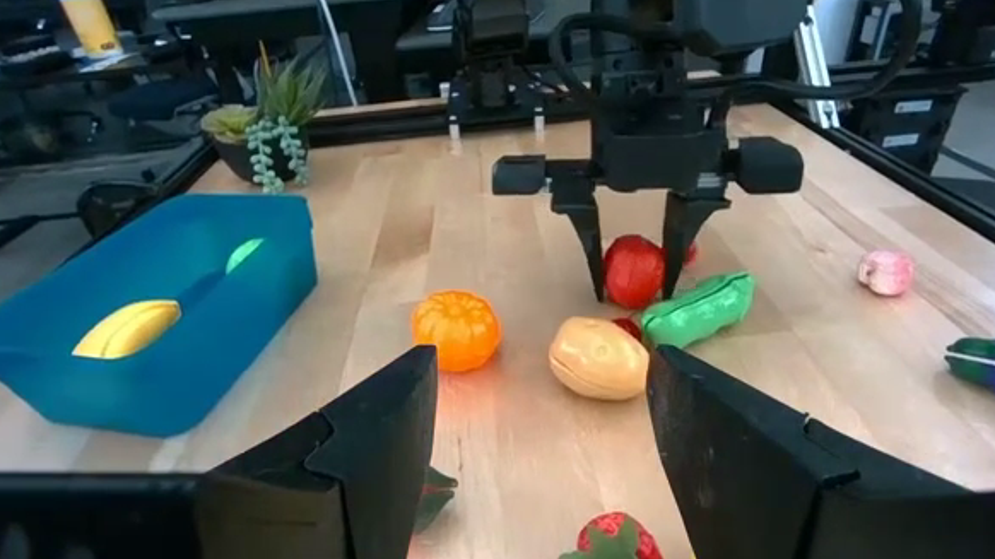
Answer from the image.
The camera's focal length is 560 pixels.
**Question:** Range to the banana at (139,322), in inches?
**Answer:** 13.6

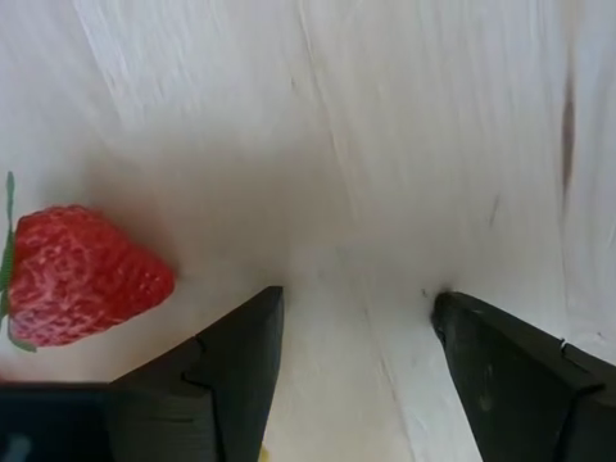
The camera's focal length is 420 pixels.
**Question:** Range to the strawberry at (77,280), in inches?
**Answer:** 3.4

